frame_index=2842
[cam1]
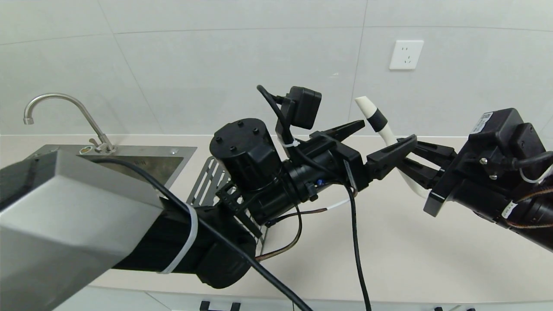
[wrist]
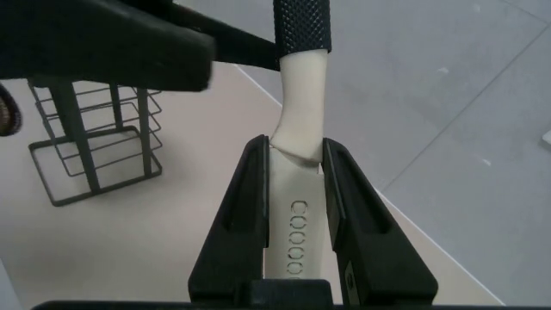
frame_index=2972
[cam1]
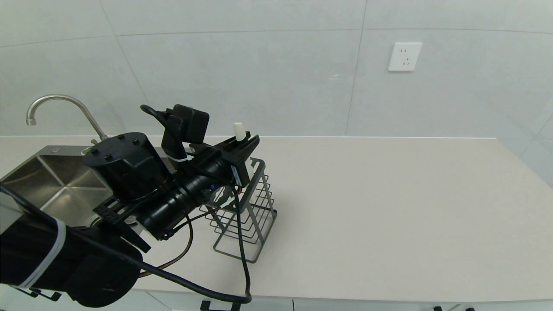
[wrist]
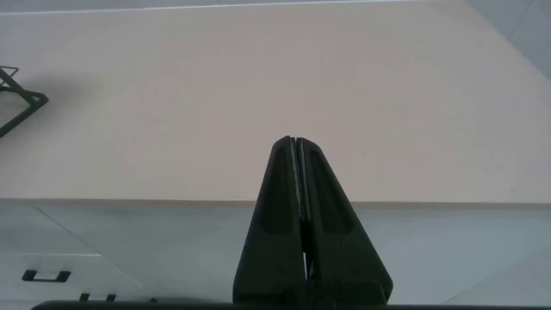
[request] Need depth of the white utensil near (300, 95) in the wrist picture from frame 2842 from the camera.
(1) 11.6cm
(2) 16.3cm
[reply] (1)
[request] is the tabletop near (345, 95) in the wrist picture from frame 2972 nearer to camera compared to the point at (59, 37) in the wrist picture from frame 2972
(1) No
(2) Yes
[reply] (2)
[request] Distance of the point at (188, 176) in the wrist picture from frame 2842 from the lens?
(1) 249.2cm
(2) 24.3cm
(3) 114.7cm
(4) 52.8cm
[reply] (4)
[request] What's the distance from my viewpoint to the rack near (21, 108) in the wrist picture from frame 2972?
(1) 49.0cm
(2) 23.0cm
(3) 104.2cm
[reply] (1)
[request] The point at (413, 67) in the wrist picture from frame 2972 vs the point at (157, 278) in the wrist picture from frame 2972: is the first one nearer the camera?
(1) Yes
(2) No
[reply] (1)
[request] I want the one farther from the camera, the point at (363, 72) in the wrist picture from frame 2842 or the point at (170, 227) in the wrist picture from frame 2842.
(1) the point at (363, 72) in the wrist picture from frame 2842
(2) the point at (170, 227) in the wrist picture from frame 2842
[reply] (1)
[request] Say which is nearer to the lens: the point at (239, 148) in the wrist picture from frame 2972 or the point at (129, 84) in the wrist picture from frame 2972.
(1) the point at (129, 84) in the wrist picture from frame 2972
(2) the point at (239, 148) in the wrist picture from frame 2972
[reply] (2)
